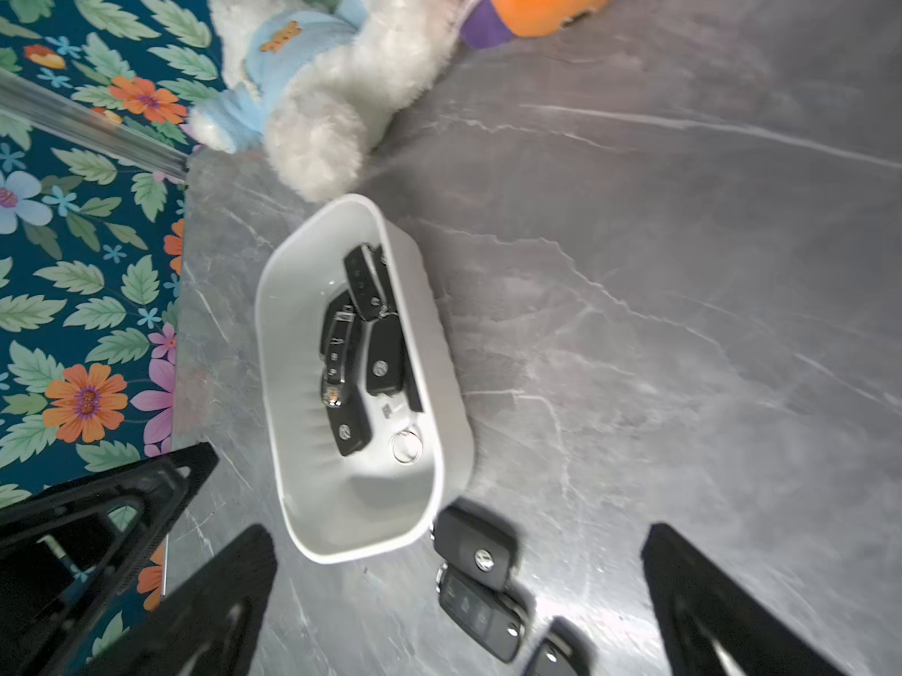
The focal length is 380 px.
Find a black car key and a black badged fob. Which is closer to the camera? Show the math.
Black car key: at (485, 613), depth: about 25.2 cm
Black badged fob: at (383, 374), depth: about 30.6 cm
Comparison: 25.2 < 30.6
Closer to the camera: black car key
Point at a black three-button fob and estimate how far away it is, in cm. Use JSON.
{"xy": [556, 653], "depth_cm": 22.8}
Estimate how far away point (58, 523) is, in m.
0.16
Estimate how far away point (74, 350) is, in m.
0.53
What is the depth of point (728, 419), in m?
0.21
